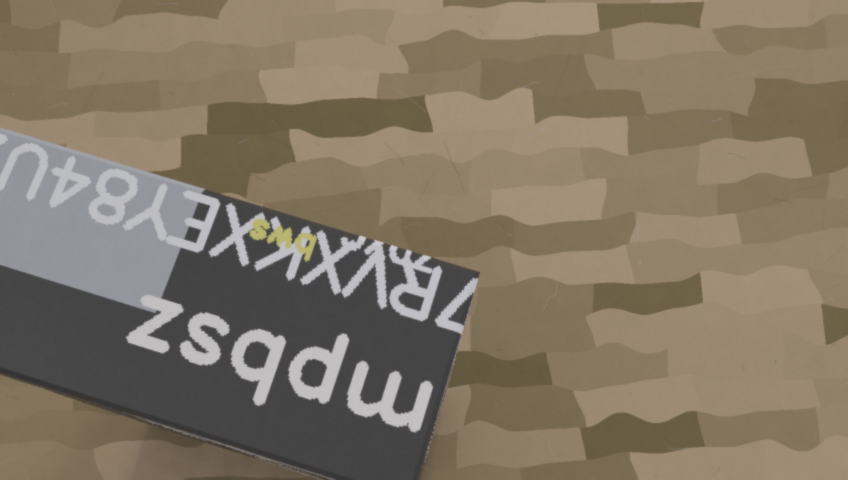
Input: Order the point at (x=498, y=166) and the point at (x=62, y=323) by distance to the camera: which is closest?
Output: the point at (x=62, y=323)
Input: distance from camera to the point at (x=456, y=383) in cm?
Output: around 32.4 cm
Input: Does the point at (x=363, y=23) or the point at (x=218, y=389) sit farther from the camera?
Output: the point at (x=363, y=23)
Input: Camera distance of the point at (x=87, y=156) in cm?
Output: around 16.3 cm
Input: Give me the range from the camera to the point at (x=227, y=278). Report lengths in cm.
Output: around 15.8 cm
